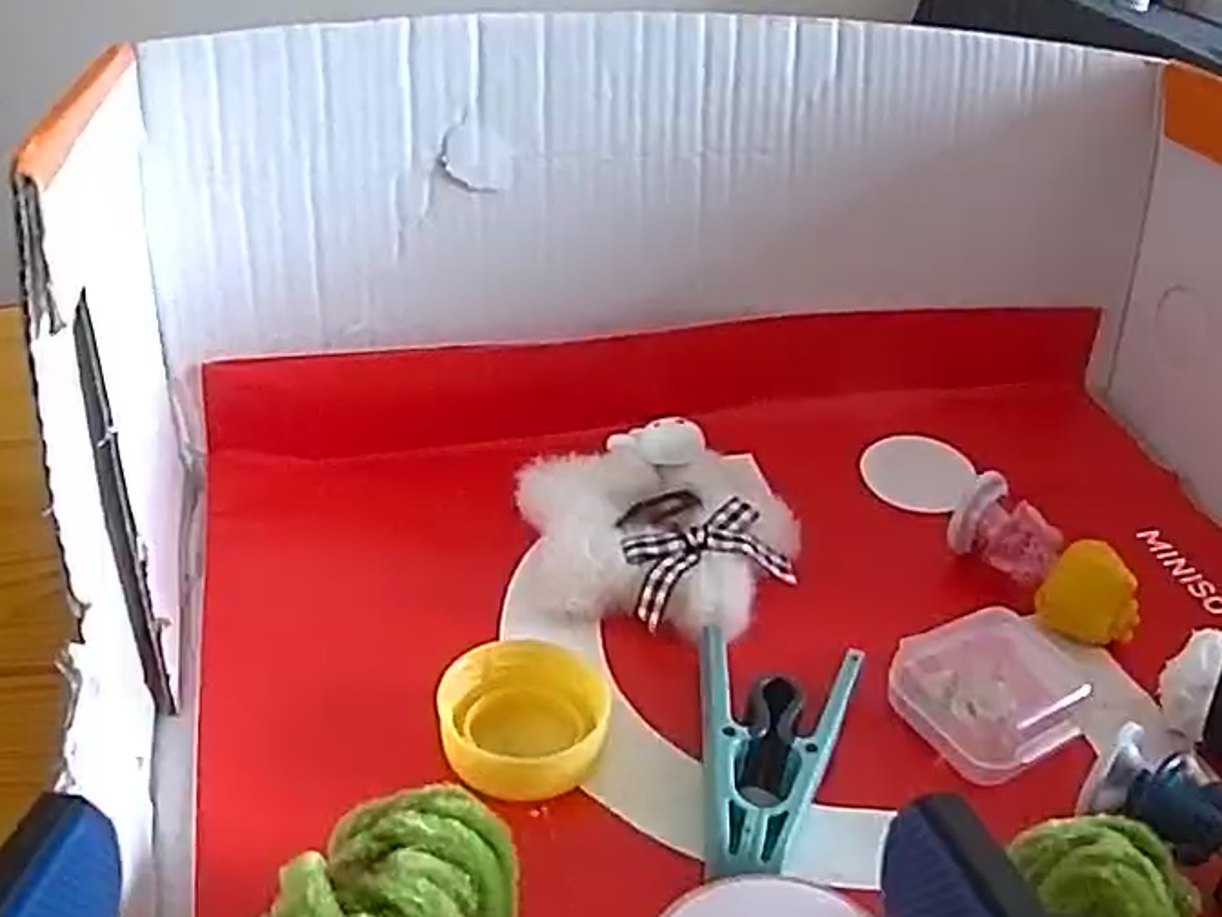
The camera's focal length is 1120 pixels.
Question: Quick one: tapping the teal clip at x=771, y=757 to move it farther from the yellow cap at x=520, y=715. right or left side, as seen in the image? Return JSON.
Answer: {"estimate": "left"}

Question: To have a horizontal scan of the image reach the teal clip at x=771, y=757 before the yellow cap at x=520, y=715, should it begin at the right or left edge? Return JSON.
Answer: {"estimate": "right"}

